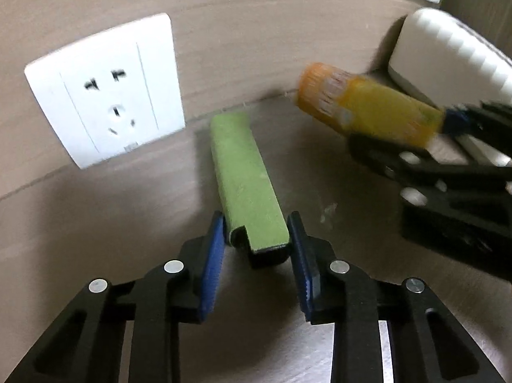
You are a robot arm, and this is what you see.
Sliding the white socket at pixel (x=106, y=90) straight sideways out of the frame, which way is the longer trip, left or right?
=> right
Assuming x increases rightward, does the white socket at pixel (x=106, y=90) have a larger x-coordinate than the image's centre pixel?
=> no
